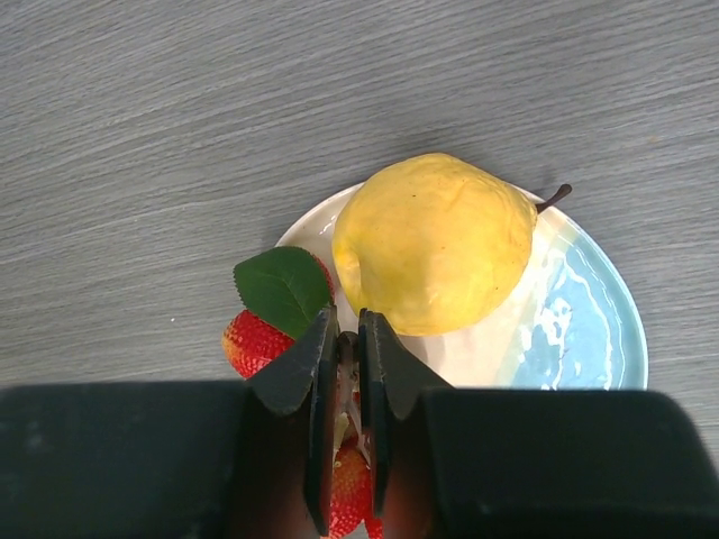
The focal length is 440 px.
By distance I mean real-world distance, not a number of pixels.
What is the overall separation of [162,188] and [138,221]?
2.7 centimetres

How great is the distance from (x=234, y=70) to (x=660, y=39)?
0.20 meters

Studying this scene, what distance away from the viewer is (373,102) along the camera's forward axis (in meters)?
0.22

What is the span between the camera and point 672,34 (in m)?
0.19

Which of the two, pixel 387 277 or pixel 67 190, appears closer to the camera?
pixel 387 277

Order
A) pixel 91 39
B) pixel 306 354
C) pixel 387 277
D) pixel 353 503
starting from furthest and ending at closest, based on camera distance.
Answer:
pixel 91 39, pixel 353 503, pixel 387 277, pixel 306 354

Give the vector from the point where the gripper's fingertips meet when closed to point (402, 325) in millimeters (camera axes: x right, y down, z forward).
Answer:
(18, 3, 14)

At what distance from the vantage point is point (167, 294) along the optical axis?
0.883 feet

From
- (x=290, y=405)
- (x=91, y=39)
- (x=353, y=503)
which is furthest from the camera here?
(x=91, y=39)

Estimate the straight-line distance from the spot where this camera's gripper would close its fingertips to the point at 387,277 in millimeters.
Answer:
20

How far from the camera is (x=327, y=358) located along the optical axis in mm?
100

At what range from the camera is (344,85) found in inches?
8.70

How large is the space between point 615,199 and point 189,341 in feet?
0.82

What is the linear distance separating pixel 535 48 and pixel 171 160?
19.8 cm

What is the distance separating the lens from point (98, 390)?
1.35 inches

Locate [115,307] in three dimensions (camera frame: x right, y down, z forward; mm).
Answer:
(-158, 24, 280)

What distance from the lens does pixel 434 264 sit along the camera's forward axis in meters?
0.15

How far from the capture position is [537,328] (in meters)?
0.22

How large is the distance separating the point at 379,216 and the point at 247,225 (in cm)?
11.5

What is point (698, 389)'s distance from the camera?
0.22 metres

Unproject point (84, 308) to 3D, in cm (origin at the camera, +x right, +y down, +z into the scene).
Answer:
(-18.1, 2.6, 28.5)

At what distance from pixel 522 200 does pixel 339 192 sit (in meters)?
0.09

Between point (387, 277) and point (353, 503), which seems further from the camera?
point (353, 503)

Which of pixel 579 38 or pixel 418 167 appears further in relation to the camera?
pixel 579 38

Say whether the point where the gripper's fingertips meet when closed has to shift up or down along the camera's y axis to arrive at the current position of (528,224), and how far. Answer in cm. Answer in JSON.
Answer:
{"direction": "up", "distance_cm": 3.5}

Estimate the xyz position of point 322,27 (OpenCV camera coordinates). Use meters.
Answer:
(-0.019, -0.120, 0.217)

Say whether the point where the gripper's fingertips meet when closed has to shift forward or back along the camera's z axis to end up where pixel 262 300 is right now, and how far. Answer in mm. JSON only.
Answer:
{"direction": "forward", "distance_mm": 34}
